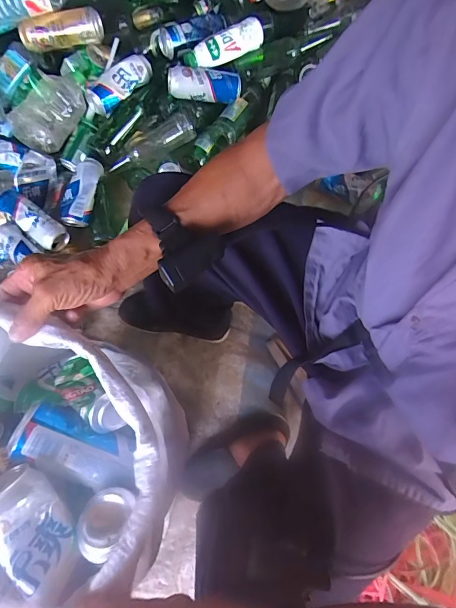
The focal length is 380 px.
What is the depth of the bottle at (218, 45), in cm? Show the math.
Endpoints: (186, 64), (263, 27)
True size ≈ 20.5 cm
Size in the image = √((263 − 186)² + (64 − 27)²) = 85 px
Depth = focal length × true size ÷ size in the image = 380 × 20.5 ÷ 85 = 91.6 cm
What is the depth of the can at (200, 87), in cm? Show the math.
Endpoints: (167, 81), (241, 89)
True size ≈ 17.9 cm
Size in the image = √((241 − 167)² + (89 − 81)²) = 74 px
Depth = focal length × true size ÷ size in the image = 380 × 17.9 ÷ 74 = 91.9 cm
